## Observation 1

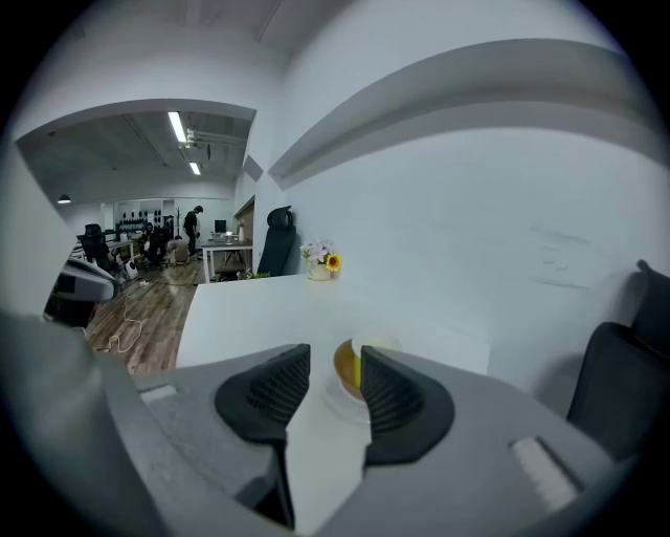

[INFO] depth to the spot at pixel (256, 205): 144.4 centimetres
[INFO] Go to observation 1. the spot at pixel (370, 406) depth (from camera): 8.9 centimetres
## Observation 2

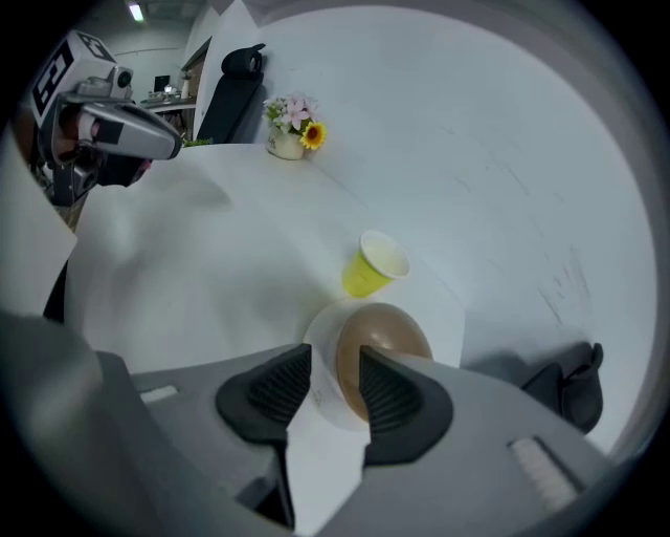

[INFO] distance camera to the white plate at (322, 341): 15.9 centimetres
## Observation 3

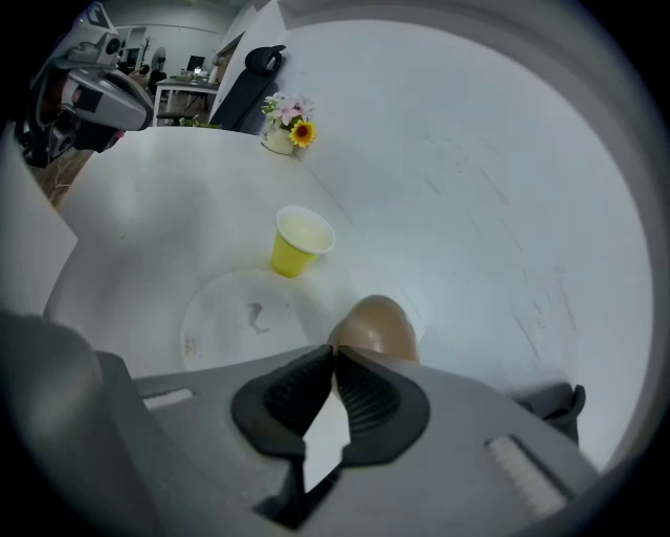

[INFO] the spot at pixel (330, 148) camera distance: 39.8 centimetres
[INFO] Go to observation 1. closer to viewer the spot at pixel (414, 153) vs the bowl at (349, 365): the bowl at (349, 365)
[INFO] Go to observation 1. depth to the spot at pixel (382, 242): 55.1 centimetres
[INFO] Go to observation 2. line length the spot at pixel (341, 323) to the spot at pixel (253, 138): 93.9 centimetres
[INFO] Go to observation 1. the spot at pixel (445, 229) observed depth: 37.8 centimetres
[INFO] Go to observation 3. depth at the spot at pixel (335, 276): 26.5 centimetres
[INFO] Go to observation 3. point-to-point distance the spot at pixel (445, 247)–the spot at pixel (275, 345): 33.1 centimetres
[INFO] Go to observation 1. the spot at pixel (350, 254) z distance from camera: 69.2 centimetres
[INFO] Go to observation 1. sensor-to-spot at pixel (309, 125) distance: 60.8 centimetres
